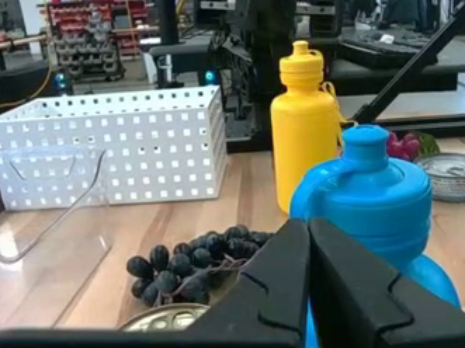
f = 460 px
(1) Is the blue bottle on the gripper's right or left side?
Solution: right
